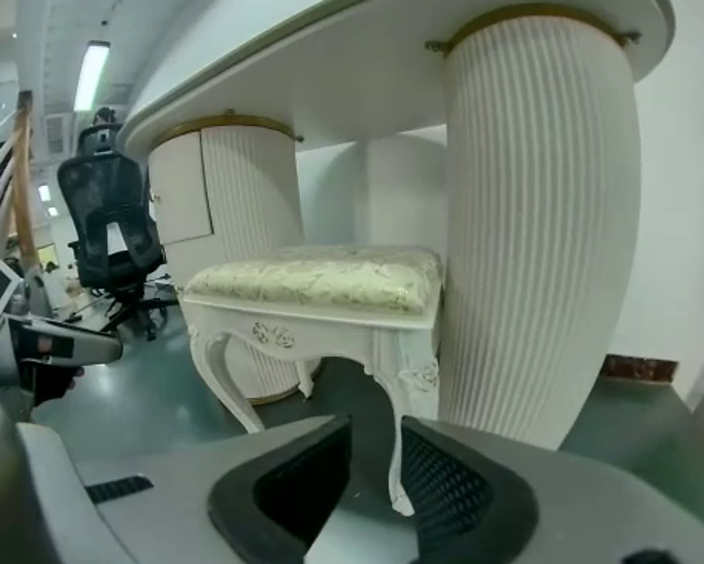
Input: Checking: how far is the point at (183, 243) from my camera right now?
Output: Around 458 mm.
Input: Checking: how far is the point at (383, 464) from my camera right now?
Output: Around 412 mm.
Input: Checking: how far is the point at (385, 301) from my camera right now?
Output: Around 192 mm.
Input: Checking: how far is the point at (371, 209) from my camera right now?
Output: Around 747 mm.
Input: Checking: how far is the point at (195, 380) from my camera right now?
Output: Around 751 mm.
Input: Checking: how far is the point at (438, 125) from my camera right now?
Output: Around 520 mm.
